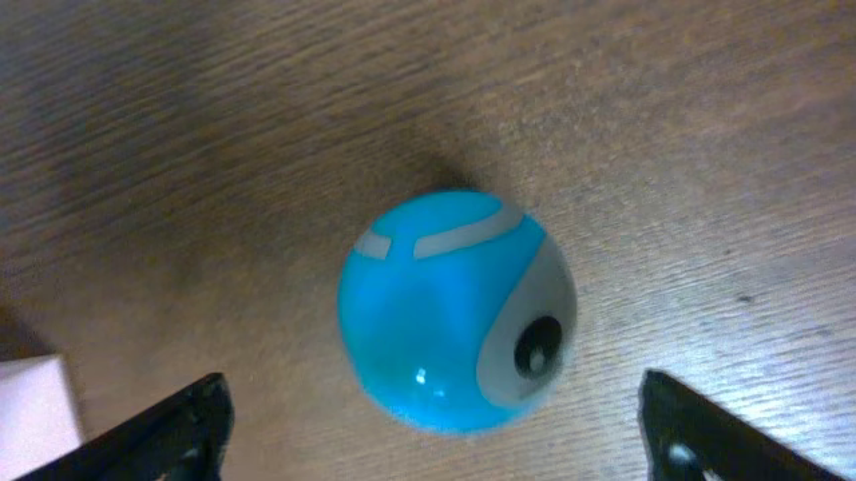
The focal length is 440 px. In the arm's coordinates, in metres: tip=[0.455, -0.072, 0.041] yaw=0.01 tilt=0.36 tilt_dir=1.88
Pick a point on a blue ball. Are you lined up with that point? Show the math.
Blue ball: at (459, 299)
Going straight down, the gripper lands at: (423, 397)
Offset right in the picture ≈ 0.008 m
Offset up in the picture ≈ 0.024 m
Picture right, in the arm's axes = (cos(yaw), sin(yaw)) = (cos(0.01), sin(0.01)) = (1.000, 0.010)
Picture up, in the arm's axes = (-sin(yaw), cos(yaw)) = (-0.010, 1.000)
Move = offset right × picture right + offset up × picture up = 0.008 × (1.000, 0.010) + 0.024 × (-0.010, 1.000) = (0.008, 0.024) m
Target = tip + move = (0.455, -0.072) + (0.008, 0.024) = (0.463, -0.048) m
Length of the move = √(0.008² + 0.024²) = 0.025 m
Lined up (within 0.02 m)? 0.025 ≥ 0.02, so no
